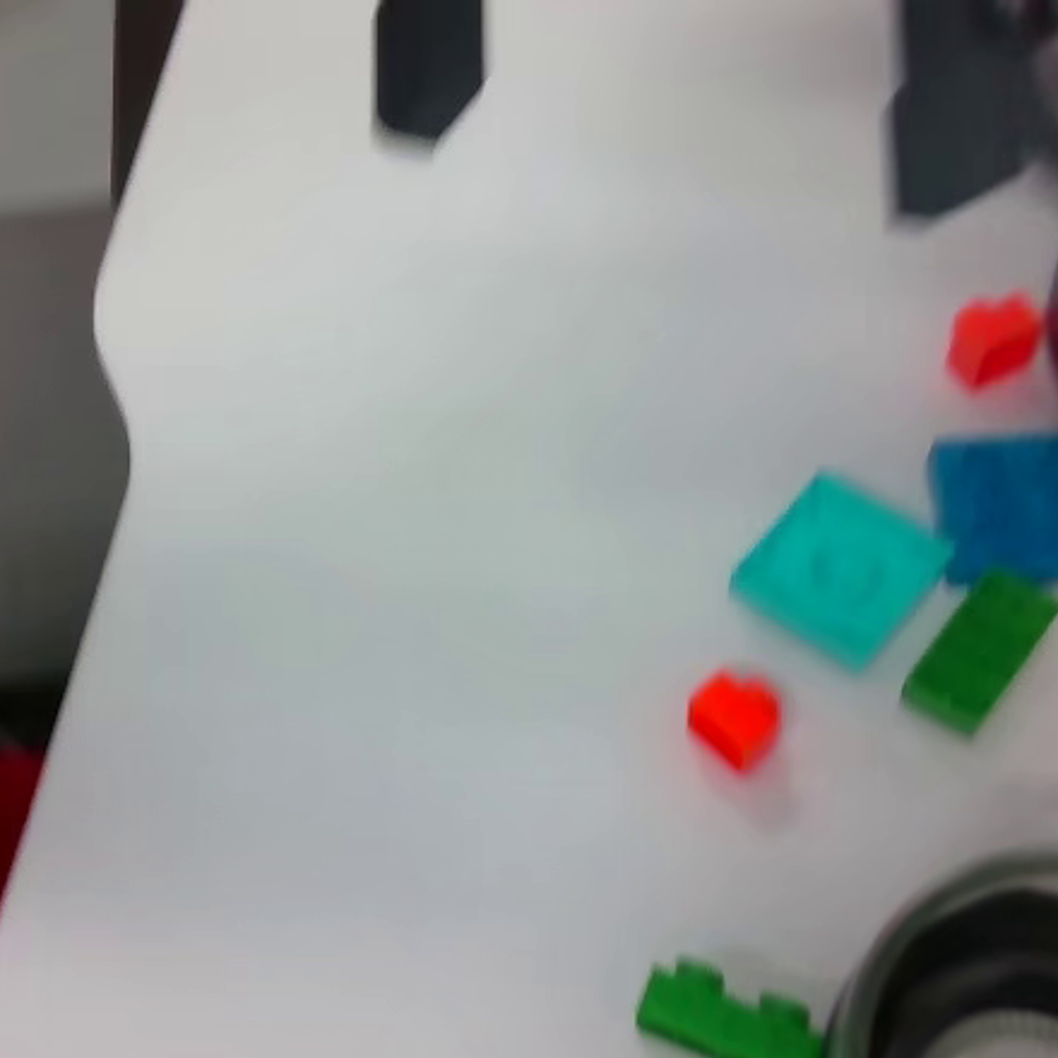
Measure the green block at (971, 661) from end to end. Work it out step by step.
Actual size ≈ 3.3 cm
Edge pixels: (933, 717), (1027, 583)
Size in pixels = √((1027 − 933)² + (717 − 583)²) = 164 px
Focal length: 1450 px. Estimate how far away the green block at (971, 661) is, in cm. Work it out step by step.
Depth = focal length × actual size ÷ size in pixels = 1450 × 3.3 ÷ 164 = 29.2 cm
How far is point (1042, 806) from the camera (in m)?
0.278
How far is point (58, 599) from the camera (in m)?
1.009
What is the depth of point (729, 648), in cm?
30.3
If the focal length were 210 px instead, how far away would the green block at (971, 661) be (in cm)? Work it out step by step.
Depth = focal length × actual size ÷ size in pixels = 210 × 3.3 ÷ 164 = 4.2 cm
